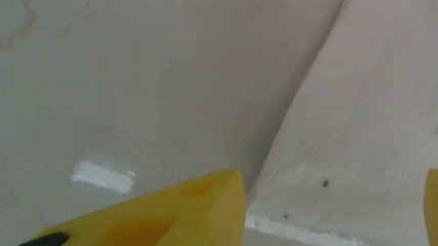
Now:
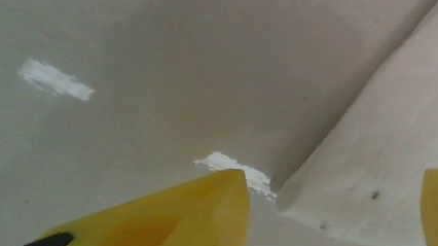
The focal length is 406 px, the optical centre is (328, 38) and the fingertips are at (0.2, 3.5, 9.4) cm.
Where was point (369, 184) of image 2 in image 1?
[318, 174]
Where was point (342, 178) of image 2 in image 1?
[292, 172]
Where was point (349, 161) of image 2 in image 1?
[295, 155]
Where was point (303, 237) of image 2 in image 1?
[270, 227]
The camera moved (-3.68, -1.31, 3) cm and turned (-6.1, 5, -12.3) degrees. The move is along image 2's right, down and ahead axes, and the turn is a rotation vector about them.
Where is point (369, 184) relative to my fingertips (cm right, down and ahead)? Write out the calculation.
Same point in image 1: (318, 174)
Lens distortion: small
Corrected for the turn = (318, 174) rotated by (6.1, -5, 12.3) degrees = (260, 120)
Disparity in x = 260 - 369 = -109 px
Pixels from centre = 260 - 328 = -68 px
Depth = (focal length · move right - pixels from centre · move ahead) / disparity = (406 · (-3.68) - (-68) · 3) / (-109) = (-1494.08 - (-204)) / (-109) = -1290.08 / (-109) = 11.8 cm
Right of the camera = (x - centre x) · depth / focal length = (369 - 328) · 11.8 / 406 = 1.2 cm
Down from the camera = (y - centre y) · depth / focal length = (184 - 38) · 11.8 / 406 = 4.2 cm
Offset = (right, down, depth) - fingertips = (1.2, 4.2, 11.8) - (0.2, 3.5, 9.4) = (1.0, 0.7, 2.4) cm
If I closed now, would that point be between the fingertips? no
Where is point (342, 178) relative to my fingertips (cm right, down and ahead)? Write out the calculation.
Same point in image 1: (292, 172)
Lens distortion: small
Corrected for the turn = (292, 172) rotated by (6.1, -5, 12.3) degrees = (235, 113)
Disparity in x = 235 - 342 = -107 px
Pixels from centre = 235 - 328 = -93 px
Depth = (focal length · move right - pixels from centre · move ahead) / disparity = (406 · (-3.68) - (-93) · 3) / (-107) = (-1494.08 - (-279)) / (-107) = -1215.08 / (-107) = 11.4 cm
Right of the camera = (x - centre x) · depth / focal length = (342 - 328) · 11.4 / 406 = 0.4 cm
Down from the camera = (y - centre y) · depth / focal length = (178 - 38) · 11.4 / 406 = 3.9 cm
Offset = (right, down, depth) - fingertips = (0.4, 3.9, 11.4) - (0.2, 3.5, 9.4) = (0.2, 0.4, 2.0) cm
If I closed now, would that point be between the fingertips? no
